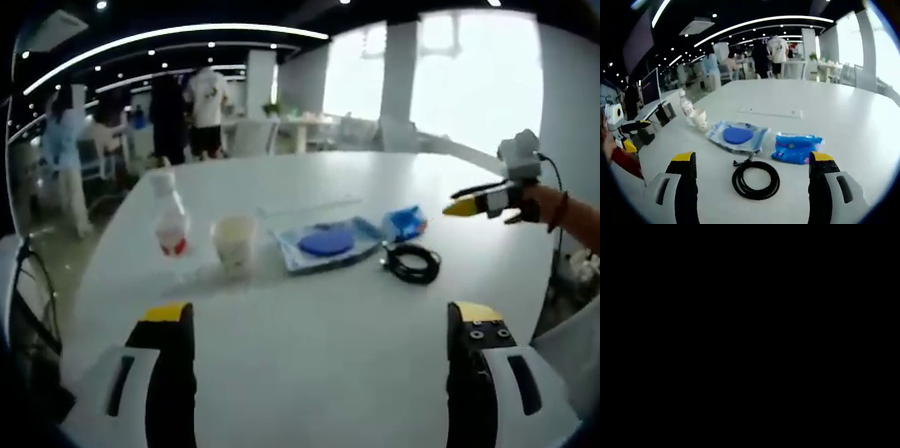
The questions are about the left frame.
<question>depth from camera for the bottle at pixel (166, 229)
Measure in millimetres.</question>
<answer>255 millimetres.</answer>
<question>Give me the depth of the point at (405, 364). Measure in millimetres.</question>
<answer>204 millimetres.</answer>
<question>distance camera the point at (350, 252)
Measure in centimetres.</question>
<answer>38.3 centimetres.</answer>
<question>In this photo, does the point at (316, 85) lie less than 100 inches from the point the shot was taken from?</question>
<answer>No.</answer>
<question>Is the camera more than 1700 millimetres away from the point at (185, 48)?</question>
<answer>Yes.</answer>
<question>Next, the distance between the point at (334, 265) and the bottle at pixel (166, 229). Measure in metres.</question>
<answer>0.272 metres.</answer>
